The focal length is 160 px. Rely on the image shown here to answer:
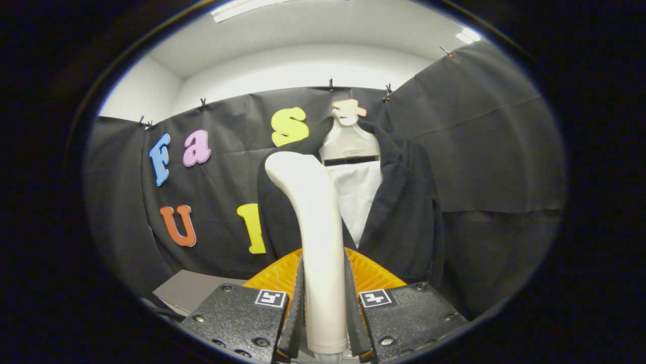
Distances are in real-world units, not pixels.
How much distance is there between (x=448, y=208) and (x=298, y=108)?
91.4cm

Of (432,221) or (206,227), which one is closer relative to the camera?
(432,221)

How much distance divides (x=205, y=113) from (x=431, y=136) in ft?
3.902

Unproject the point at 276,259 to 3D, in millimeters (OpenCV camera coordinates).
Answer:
(-113, 190, 315)

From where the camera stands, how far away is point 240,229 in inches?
27.74

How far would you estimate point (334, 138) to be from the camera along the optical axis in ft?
1.119

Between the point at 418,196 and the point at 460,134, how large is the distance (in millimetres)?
424

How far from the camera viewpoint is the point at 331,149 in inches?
13.27

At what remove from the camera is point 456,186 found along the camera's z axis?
48.6 centimetres

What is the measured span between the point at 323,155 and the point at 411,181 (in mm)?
200

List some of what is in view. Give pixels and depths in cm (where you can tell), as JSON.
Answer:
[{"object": "garment steamer", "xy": [315, 237], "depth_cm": 11.3}, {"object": "light strip", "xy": [236, 9]}, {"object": "pale beige plastic hanger form", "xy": [348, 143]}, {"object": "black suit jacket", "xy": [404, 212], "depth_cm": 31.0}]

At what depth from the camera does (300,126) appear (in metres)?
0.785

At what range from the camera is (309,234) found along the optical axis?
115mm

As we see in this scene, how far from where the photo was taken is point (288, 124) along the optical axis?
2.522ft

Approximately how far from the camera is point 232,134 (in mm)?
691

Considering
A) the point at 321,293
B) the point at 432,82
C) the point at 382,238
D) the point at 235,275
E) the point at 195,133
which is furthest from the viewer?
the point at 235,275

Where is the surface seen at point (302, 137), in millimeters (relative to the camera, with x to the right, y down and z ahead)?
(-127, -276, 786)

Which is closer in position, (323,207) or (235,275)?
(323,207)
